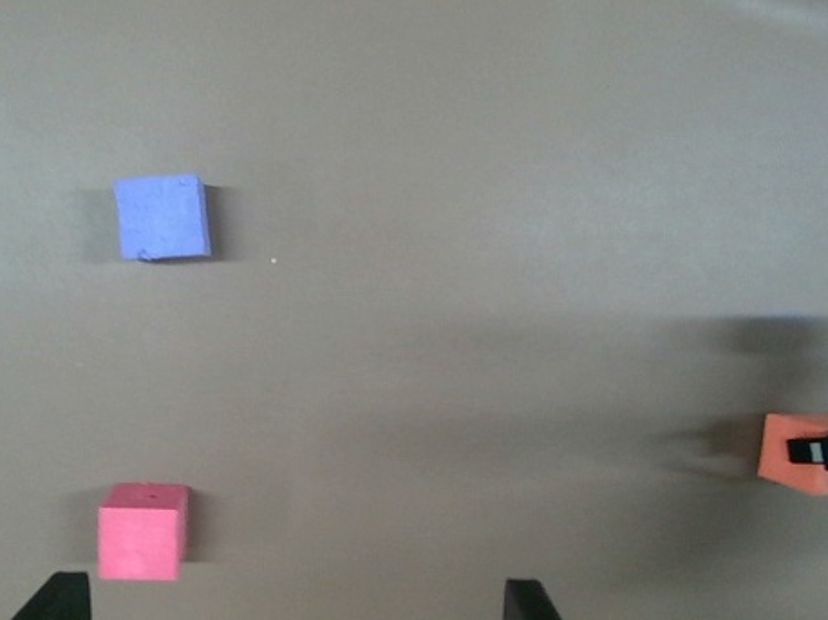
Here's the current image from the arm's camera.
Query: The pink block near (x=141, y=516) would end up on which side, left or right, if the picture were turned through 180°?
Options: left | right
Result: right
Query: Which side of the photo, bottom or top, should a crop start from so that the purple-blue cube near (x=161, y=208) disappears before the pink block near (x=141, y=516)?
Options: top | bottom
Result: top
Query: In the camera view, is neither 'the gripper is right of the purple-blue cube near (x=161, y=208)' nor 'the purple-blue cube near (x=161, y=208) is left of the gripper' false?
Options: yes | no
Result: yes
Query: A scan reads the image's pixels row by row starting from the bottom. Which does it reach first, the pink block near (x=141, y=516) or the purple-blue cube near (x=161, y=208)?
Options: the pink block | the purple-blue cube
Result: the pink block
